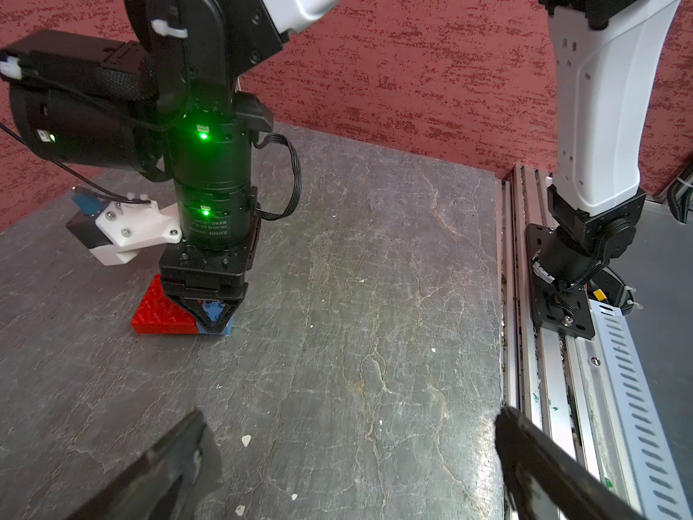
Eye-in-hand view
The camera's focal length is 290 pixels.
Query: Which sits closer to the camera, point (48, 459) or point (504, 447), in this frame?
Result: point (504, 447)
Query: Point (557, 292) to point (638, 63), how far? I need it in mm.
Result: 263 mm
Query: How far into the scene is point (25, 411), counting from the camera? I need it in mm.
Result: 282 mm
Query: i need the depth for point (557, 292)
I need it in mm.
Result: 389 mm
Query: Can you tell how far point (491, 115) is from the camera? I need it in mm.
Result: 607 mm
Query: From where this photo was taken, how far away is point (638, 63)? I need it in mm.
Result: 204 mm
Query: Can you tell how far point (411, 137) is from the camera? I need it in mm.
Result: 696 mm
Query: I need the actual distance from point (411, 137) to point (491, 115), not the on-screen one. I need it in mm.
Result: 175 mm
